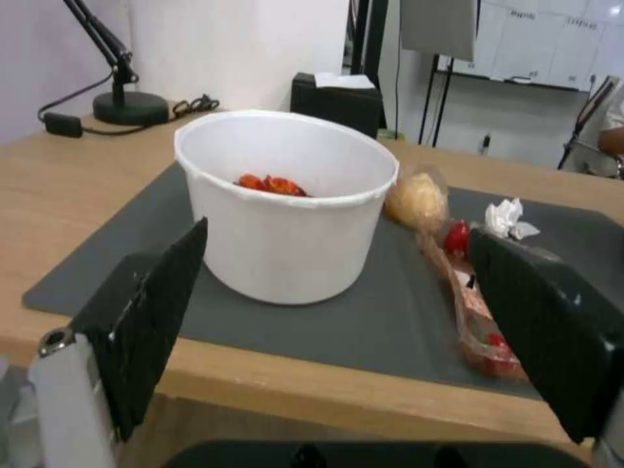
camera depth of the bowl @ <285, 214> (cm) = 23.2
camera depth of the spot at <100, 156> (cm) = 47.3
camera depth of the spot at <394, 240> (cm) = 40.2
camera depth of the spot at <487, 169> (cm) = 71.0
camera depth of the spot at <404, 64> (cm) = 270.1
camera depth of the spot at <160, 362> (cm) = 9.1
